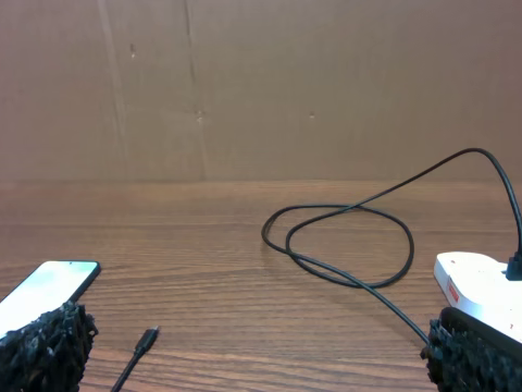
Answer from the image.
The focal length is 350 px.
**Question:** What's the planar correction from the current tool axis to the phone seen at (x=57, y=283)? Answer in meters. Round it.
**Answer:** 0.23 meters to the left, 0.18 meters down.

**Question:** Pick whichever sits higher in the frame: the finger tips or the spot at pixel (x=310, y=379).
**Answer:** The finger tips.

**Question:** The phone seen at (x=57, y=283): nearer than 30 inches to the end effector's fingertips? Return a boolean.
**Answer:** True

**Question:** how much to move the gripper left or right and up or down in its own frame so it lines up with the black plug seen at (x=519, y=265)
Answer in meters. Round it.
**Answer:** 0.21 meters to the right, 0.10 meters down.

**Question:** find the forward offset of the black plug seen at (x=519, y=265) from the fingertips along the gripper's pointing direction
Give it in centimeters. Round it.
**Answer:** ~17 centimeters.

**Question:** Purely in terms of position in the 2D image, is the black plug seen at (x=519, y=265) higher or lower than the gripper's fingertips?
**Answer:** Higher.

